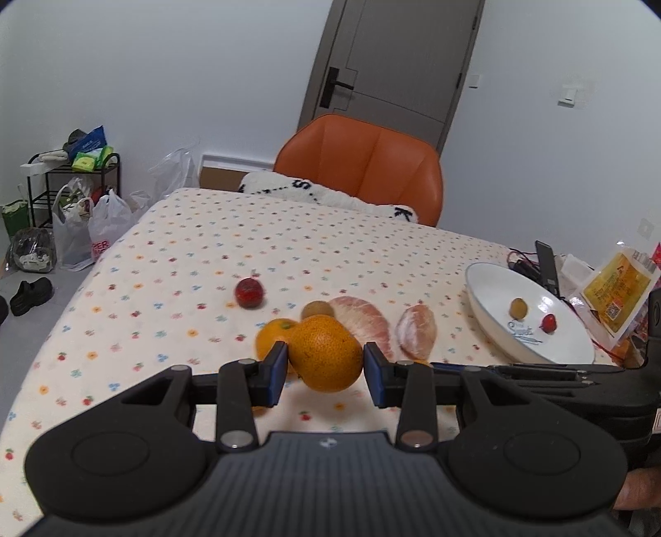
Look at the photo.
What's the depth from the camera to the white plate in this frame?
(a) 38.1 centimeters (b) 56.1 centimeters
(a) 38.1 centimeters
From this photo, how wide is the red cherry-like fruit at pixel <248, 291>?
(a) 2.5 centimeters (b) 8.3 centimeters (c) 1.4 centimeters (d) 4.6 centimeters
(a) 2.5 centimeters
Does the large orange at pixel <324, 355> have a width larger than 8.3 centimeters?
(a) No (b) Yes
(a) No
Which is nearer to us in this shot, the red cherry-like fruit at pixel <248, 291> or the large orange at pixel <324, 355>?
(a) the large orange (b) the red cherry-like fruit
(a) the large orange
